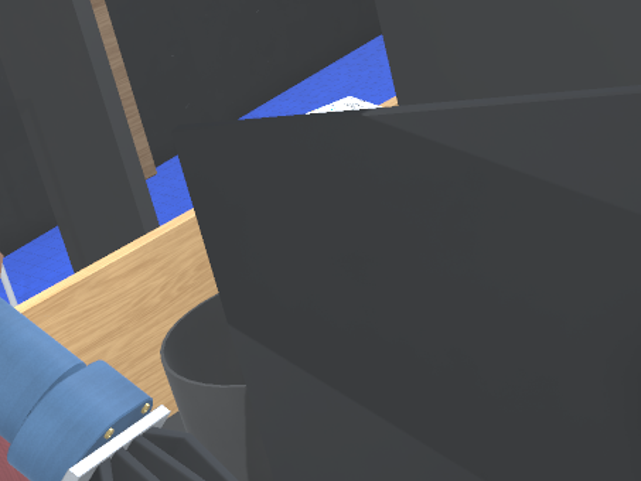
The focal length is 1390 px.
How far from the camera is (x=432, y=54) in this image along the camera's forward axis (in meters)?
0.834

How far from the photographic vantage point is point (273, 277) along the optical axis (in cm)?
71.0

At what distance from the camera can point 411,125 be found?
63.7 centimetres

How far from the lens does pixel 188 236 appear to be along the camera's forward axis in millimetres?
1412

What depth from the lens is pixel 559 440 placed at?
684 millimetres

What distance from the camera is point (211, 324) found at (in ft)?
3.952

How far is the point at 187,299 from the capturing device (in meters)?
1.422

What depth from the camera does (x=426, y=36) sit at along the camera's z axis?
0.831 meters
